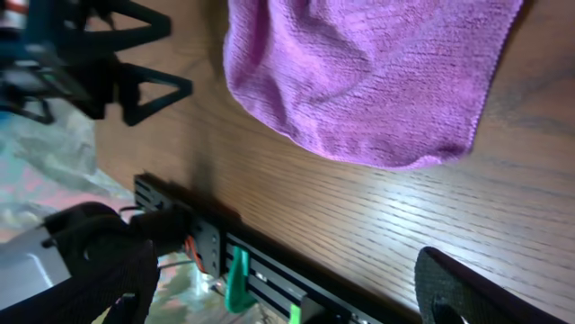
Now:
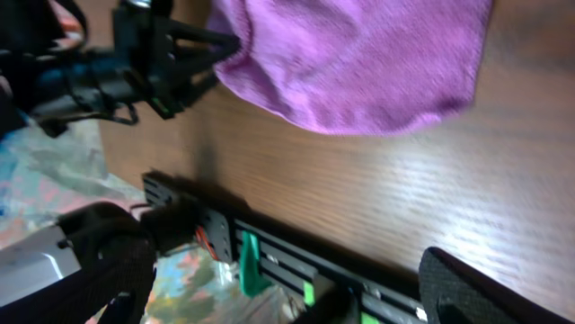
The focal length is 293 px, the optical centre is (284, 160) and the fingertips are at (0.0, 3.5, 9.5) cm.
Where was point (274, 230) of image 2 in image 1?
[266, 249]
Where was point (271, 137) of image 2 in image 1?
[274, 156]
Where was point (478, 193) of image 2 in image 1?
[471, 236]
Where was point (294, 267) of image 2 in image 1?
[282, 288]
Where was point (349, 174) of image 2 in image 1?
[348, 201]
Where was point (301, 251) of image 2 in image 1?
[291, 272]
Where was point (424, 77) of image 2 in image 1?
[429, 120]
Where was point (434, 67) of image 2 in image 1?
[440, 112]
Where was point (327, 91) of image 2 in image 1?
[335, 119]
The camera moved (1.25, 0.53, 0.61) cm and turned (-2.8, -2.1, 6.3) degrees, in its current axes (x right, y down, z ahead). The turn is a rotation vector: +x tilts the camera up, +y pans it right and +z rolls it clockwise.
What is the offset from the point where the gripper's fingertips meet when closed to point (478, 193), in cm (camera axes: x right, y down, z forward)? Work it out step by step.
In image 1: (471, 236)
Lens distortion: small
Corrected for the turn = (471, 236) rotated by (2.8, 2.1, -6.3) degrees = (491, 201)
Parallax in x = 491 - 478 = 13 px
Pixels from centre = 491 - 284 = 207 px
Depth = (focal length * move right - pixels from centre * move ahead) / parallax = (293 * 1.25 - 207 * 0.61) / 13 = (366.25 - 126.27) / 13 = 239.98 / 13 = 18.5 cm
Right of the camera: about 12.4 cm
Down from the camera: about 2.1 cm
Offset = (right, down, depth) - fingertips = (12.4, 2.1, 18.5) - (0.0, 3.5, 9.5) = (12.4, -1.4, 9.0) cm
Between the fingers? no
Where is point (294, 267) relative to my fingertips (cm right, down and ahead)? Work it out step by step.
In image 1: (282, 288)
Lens distortion: small
Corrected for the turn = (282, 288) rotated by (2.8, 2.1, -6.3) degrees = (306, 270)
Parallax in x = 306 - 294 = 12 px
Pixels from centre = 306 - 284 = 22 px
Depth = (focal length * move right - pixels from centre * move ahead) / parallax = (293 * 1.25 - 22 * 0.61) / 12 = (366.25 - 13.42) / 12 = 352.83 / 12 = 29.4 cm
Right of the camera = (x - centre x) * depth / focal length = (294 - 284) * 29.4 / 293 = 1.0 cm
Down from the camera = (y - centre y) * depth / focal length = (267 - 160) * 29.4 / 293 = 10.7 cm
Offset = (right, down, depth) - fingertips = (1.0, 10.7, 29.4) - (0.0, 3.5, 9.5) = (1.0, 7.2, 19.9) cm
Between the fingers? no
